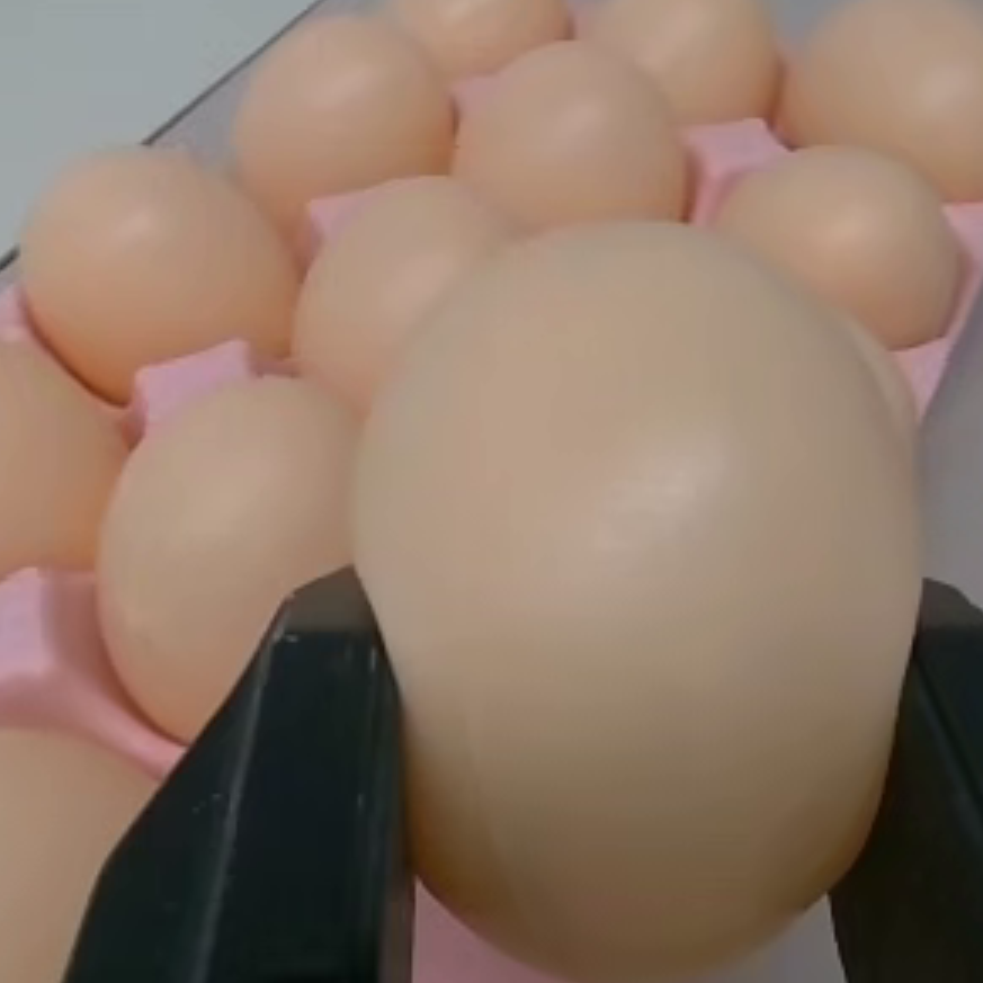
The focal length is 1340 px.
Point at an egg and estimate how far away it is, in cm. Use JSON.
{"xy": [640, 559], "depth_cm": 7.4}
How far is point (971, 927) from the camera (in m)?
0.068
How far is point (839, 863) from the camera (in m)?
0.080
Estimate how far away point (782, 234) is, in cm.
18.4
